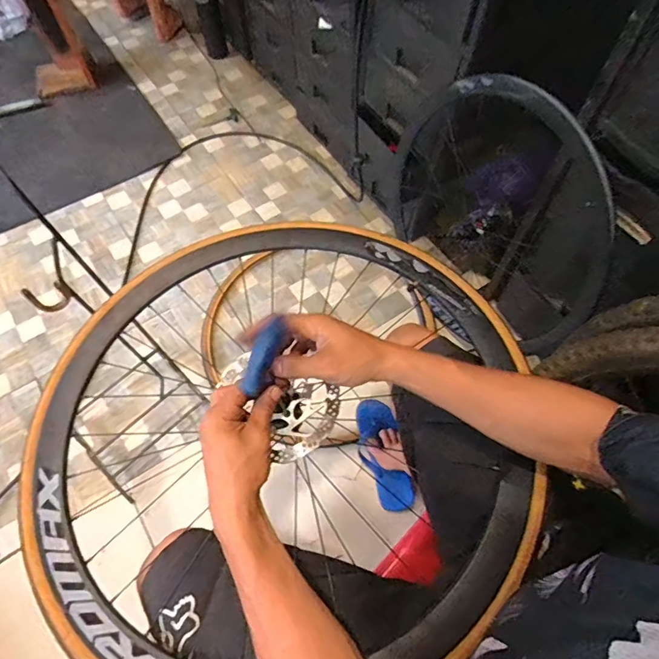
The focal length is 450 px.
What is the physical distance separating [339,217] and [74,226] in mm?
876

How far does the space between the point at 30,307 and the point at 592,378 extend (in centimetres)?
143.1

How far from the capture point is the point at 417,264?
0.69 m

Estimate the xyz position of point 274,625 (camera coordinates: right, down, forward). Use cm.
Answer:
(-4.7, 25.5, 38.7)

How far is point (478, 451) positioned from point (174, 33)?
2.20 meters

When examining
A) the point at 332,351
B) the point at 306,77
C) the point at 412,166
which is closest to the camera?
the point at 332,351

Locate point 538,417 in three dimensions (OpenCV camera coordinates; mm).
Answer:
(201, 84, 433)

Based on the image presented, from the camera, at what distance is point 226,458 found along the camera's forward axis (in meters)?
0.42

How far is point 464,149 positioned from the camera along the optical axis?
42.37 inches

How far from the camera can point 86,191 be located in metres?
1.58

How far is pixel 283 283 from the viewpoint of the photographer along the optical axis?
130.0 centimetres

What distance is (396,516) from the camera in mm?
1051

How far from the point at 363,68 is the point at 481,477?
1144 millimetres

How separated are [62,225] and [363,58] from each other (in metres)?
1.08

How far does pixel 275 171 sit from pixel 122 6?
123.8 cm

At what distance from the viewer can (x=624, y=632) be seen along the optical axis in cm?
25.8

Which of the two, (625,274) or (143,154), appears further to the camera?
(143,154)

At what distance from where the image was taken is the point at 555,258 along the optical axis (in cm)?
99.0

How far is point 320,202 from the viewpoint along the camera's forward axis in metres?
1.53

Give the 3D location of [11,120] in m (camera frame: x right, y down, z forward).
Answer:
(-1.213, -0.797, 1.716)

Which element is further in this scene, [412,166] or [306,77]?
[306,77]

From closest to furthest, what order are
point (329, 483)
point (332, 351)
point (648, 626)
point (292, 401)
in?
1. point (648, 626)
2. point (332, 351)
3. point (292, 401)
4. point (329, 483)
